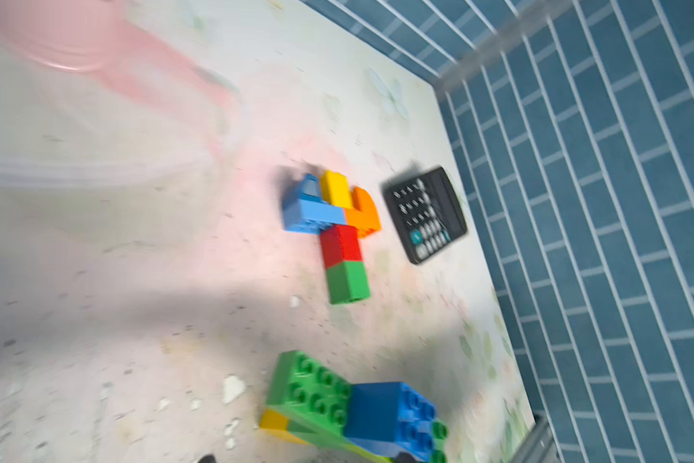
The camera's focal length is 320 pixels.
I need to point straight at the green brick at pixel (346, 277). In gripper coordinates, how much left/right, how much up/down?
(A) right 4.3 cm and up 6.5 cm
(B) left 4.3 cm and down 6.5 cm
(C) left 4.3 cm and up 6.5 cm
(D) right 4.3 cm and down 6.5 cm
D

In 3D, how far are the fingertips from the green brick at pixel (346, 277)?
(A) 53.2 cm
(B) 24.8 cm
B

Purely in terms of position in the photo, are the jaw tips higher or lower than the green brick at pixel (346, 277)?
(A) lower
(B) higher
A

